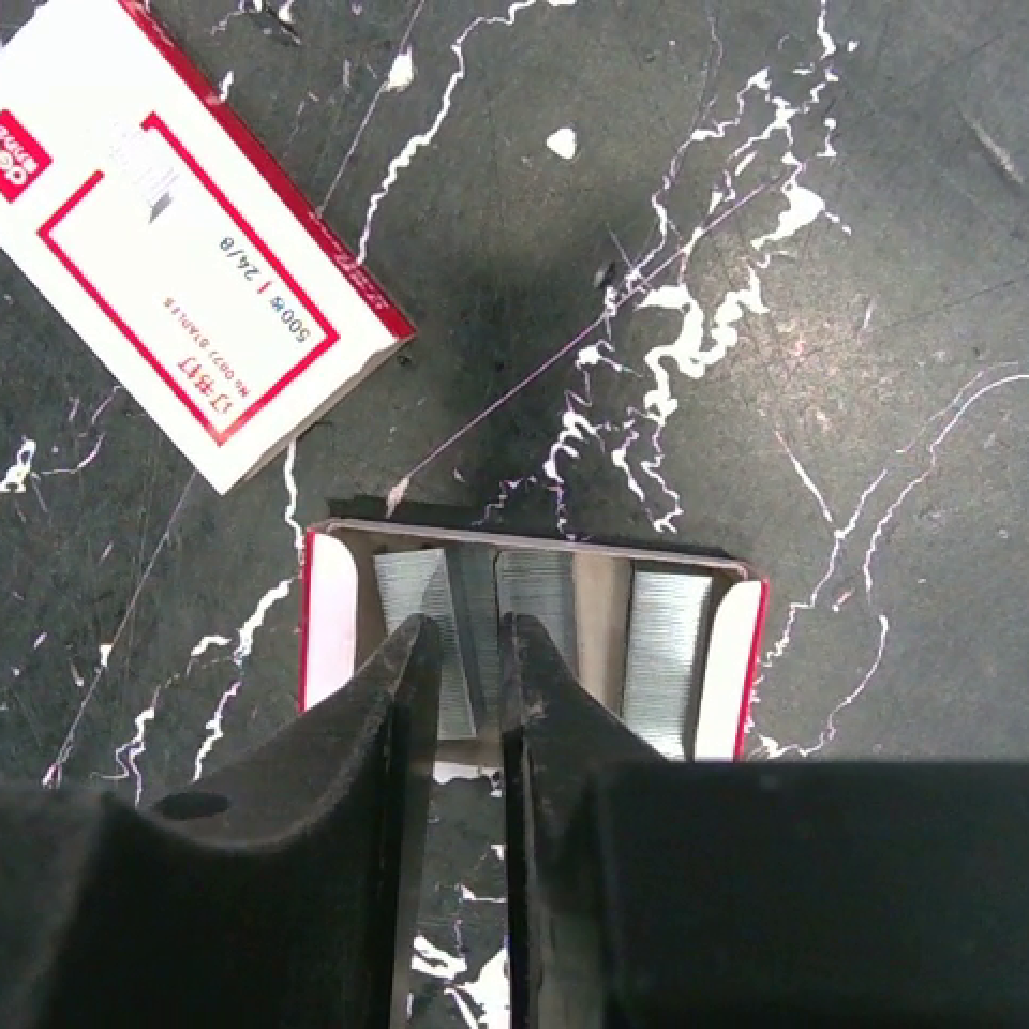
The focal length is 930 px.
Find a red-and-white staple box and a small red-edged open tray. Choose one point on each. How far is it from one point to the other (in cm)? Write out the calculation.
Red-and-white staple box: at (166, 236), depth ≈ 13.9 cm
Small red-edged open tray: at (721, 644), depth ≈ 14.7 cm
Difference across the image ≈ 10.5 cm
Depth difference = 14.7 − 13.9 = 0.8 cm
Straight-line distance = √(difference across the image² + depth difference²) = √(10.5² + 0.8²) = 10.5 cm
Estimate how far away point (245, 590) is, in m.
0.163
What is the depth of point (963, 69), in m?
0.133
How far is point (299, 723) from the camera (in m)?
0.095
